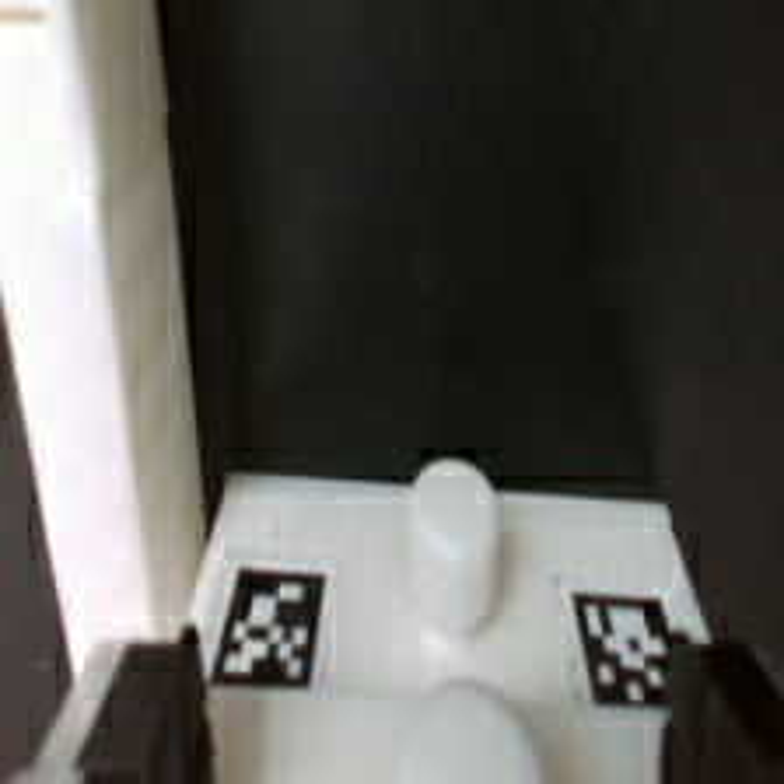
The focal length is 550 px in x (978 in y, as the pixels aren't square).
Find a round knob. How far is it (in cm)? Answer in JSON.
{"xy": [456, 530], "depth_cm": 11.0}
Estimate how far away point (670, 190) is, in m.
0.119
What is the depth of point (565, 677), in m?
0.107
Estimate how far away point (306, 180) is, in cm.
12.1
